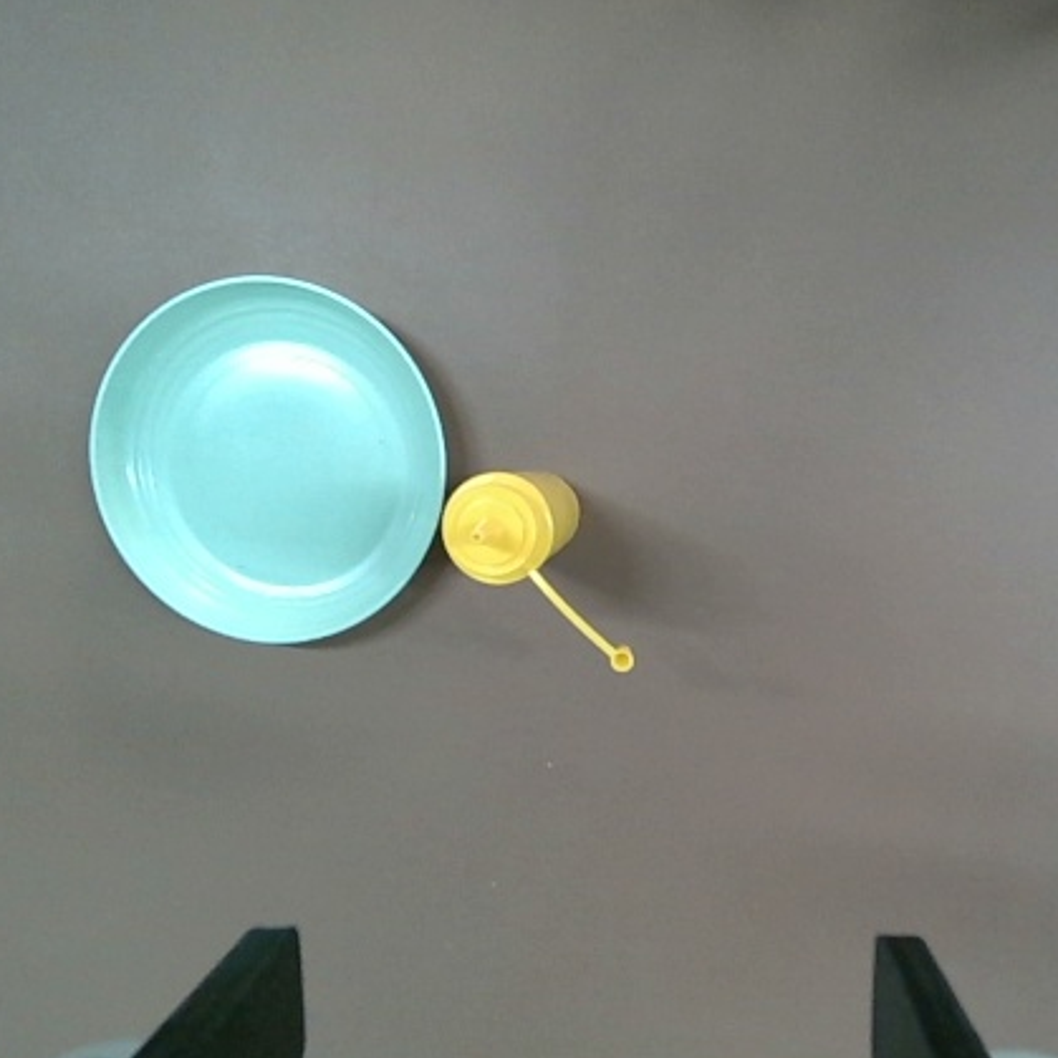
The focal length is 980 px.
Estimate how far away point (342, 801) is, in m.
0.584
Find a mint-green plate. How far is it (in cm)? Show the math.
Position in the image: (268, 445)
Edge pixels: (268, 276), (268, 642)
Size in pixels = 642 - 276 = 366 px
Actual size ≈ 20.0 cm
Distance = focal length × actual size / size in pixels = 980 × 20.0 / 366 = 53.6 cm
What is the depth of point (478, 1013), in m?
0.600
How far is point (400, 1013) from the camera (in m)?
0.602
